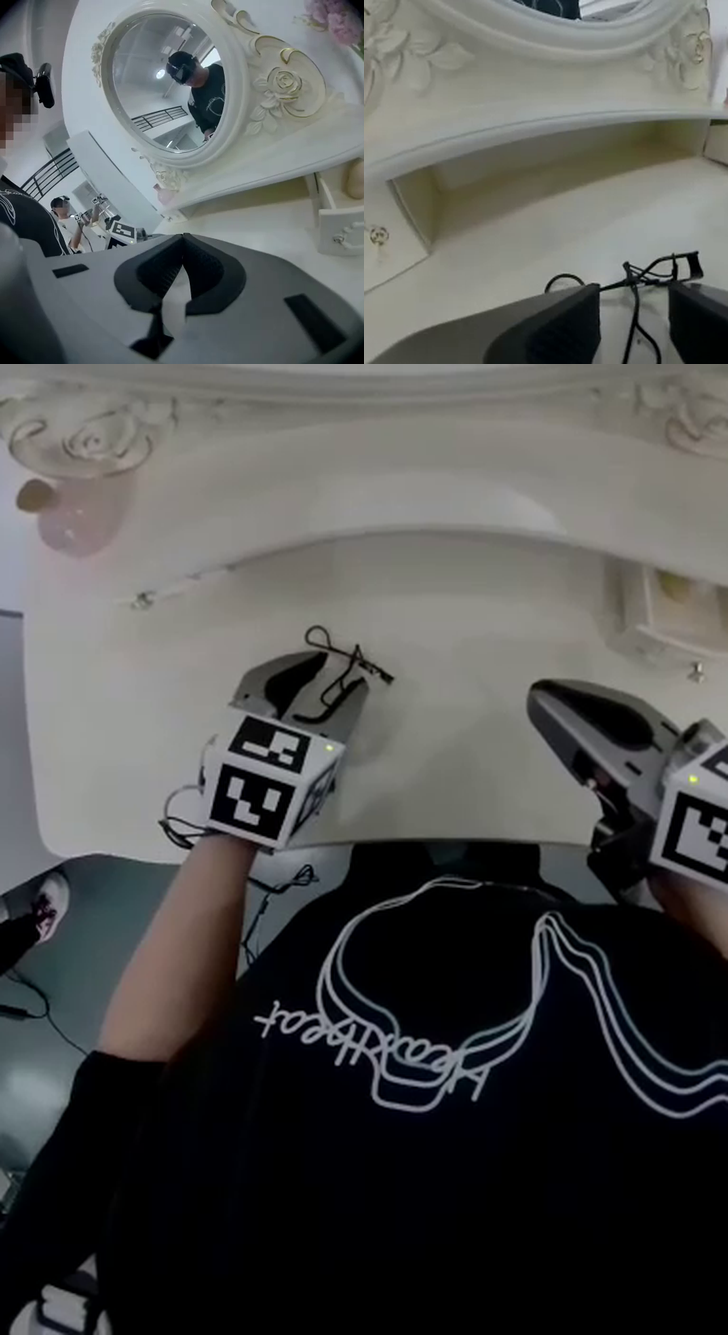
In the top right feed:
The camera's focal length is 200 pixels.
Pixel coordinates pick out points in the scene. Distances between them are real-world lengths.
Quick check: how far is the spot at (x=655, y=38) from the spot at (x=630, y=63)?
5.9 cm
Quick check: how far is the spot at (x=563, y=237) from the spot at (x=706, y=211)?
15.6 cm
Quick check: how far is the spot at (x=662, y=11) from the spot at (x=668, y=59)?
8.9 cm
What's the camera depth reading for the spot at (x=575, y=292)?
8.6 cm
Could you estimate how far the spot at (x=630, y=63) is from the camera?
26.3 cm
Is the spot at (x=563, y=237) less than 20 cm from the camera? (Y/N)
Y
